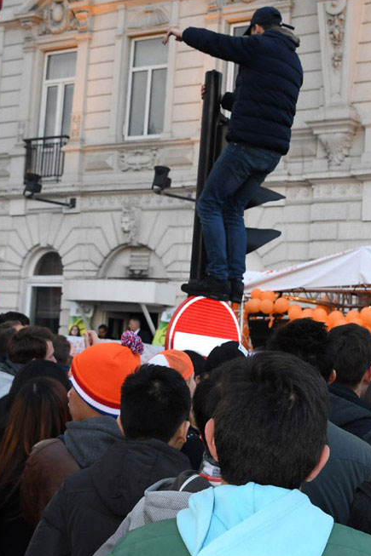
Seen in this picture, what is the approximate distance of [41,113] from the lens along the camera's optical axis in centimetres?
2140

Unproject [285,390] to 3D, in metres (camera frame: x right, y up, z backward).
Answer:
(0.22, -0.25, -2.24)

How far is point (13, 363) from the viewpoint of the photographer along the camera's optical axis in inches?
236

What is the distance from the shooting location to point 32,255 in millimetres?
21155

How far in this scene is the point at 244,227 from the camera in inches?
229

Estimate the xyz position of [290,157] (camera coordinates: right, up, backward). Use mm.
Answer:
(1823, 2104, -17358)

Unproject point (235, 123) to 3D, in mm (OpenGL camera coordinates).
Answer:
(270, 830, -5369)

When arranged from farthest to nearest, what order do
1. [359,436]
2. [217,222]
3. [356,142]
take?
[356,142]
[217,222]
[359,436]

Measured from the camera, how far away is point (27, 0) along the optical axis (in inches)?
831

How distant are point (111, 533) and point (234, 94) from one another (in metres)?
3.01

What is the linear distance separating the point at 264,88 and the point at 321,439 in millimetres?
3380

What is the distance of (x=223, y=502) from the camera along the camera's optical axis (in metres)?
2.08

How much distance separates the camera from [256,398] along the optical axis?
223cm

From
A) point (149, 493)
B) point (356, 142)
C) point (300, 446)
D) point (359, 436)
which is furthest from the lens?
point (356, 142)

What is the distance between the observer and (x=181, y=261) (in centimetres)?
1860

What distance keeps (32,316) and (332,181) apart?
25.0 feet

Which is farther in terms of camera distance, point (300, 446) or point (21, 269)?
point (21, 269)

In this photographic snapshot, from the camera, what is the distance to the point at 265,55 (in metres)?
5.27

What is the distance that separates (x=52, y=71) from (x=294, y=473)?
20.1m

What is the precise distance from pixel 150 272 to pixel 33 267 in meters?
3.28

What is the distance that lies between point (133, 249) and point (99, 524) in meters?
16.5

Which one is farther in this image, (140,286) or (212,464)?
(140,286)

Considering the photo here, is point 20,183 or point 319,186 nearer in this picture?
point 319,186
